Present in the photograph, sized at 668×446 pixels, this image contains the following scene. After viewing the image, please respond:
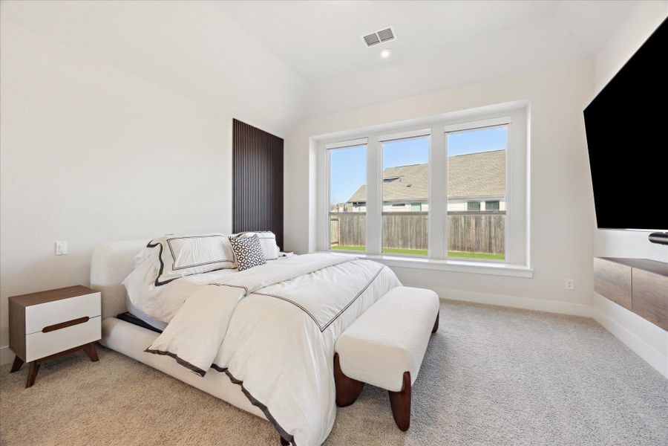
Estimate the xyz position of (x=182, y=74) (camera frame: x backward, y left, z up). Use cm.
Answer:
(-286, 164, 160)

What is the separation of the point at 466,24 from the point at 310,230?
3.36 meters

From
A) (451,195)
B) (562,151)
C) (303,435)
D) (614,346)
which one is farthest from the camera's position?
(451,195)

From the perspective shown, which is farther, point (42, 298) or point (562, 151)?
point (562, 151)

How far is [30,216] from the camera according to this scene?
203cm

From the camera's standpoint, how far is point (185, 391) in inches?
65.6

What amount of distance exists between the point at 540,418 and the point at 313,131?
4.25 m

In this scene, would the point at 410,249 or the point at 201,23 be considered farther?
the point at 410,249

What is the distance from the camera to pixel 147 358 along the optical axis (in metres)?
1.89

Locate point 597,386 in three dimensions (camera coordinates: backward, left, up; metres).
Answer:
(-1.69, -1.68, -1.04)

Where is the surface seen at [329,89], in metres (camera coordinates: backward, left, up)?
(-3.97, 0.07, 2.00)

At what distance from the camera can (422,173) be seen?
13.2 feet

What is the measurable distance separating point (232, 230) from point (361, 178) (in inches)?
87.1

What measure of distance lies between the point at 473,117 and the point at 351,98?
1.73 m

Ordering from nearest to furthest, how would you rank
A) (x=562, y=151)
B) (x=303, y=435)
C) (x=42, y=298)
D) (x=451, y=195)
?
(x=303, y=435), (x=42, y=298), (x=562, y=151), (x=451, y=195)

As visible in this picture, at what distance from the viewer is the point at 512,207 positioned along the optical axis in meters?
3.43

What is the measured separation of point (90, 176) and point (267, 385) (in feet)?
8.05

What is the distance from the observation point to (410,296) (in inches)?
85.5

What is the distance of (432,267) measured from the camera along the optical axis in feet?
12.0

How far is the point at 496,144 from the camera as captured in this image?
3.57m

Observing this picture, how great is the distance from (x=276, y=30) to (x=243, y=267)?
2539 mm

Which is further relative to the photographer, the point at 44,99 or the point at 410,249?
the point at 410,249

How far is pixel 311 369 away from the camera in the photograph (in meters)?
1.27
